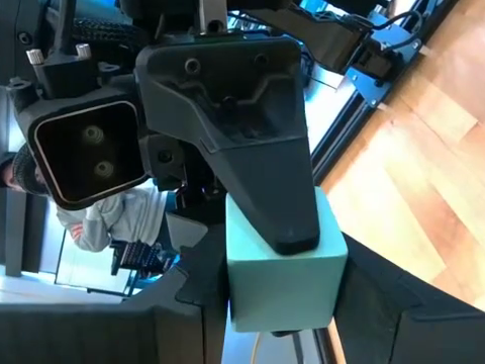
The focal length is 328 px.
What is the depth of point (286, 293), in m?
0.088
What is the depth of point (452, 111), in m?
0.451
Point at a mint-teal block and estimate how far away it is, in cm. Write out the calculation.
Pixel: (284, 278)
Edge pixels: (228, 264), (347, 256)
Apparent span = sqrt((347 - 228)**2 + (264 - 256)**2) = 119 px
Actual span ~ 2.9 cm
Distance from the camera = focal length * actual span / apparent span = 328 * 2.9 / 119 = 8.0 cm
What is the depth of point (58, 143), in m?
0.148
